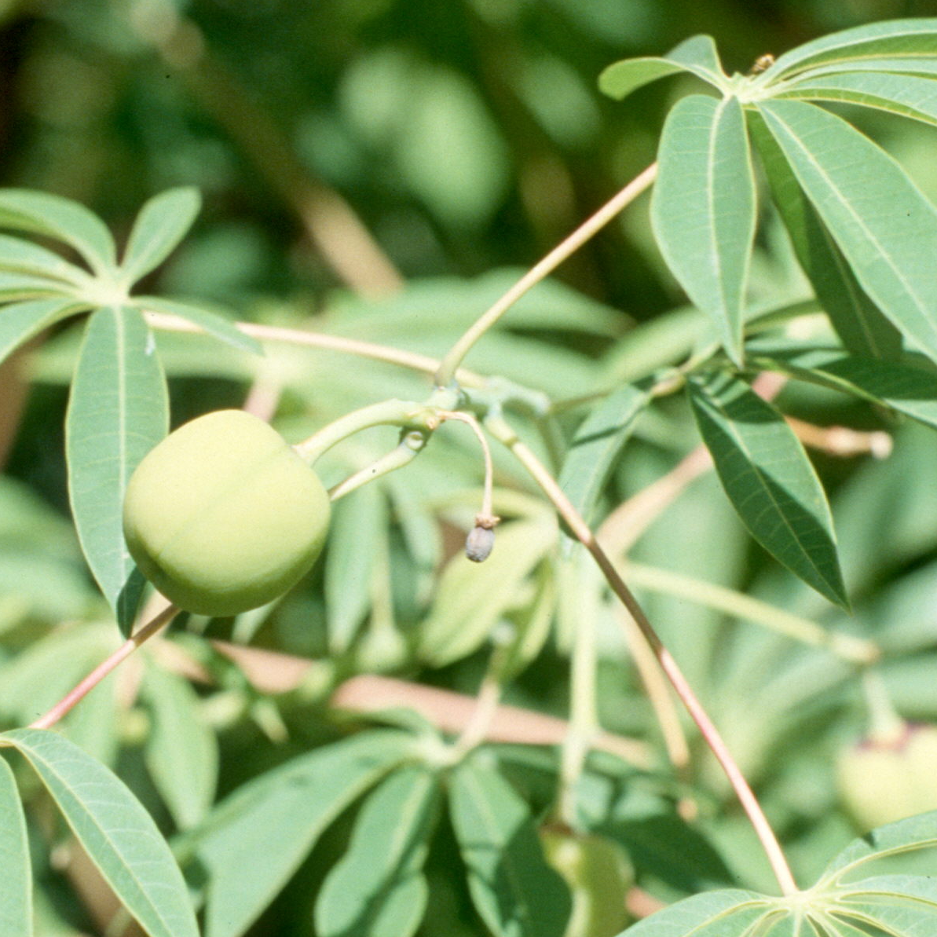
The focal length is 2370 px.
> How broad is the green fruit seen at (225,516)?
The green fruit seen at (225,516) is roughly 28 mm across.
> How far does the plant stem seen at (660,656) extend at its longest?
The estimated length of the plant stem seen at (660,656) is 81 mm.
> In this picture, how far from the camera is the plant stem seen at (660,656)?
The distance from the camera to the plant stem seen at (660,656) is 350 mm.
